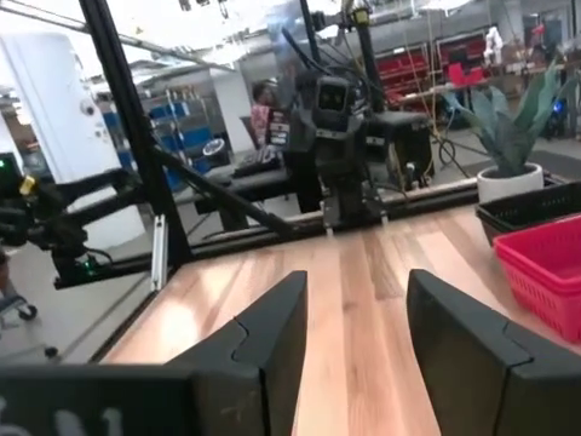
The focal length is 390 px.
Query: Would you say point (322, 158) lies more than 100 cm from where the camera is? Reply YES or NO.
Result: NO.
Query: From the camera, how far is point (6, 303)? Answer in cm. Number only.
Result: 230.7
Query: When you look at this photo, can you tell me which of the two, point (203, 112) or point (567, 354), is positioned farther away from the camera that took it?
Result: point (203, 112)
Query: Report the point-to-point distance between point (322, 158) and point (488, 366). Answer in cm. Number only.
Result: 67.9
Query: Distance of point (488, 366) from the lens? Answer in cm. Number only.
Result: 6.1
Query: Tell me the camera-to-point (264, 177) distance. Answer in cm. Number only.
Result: 132.2
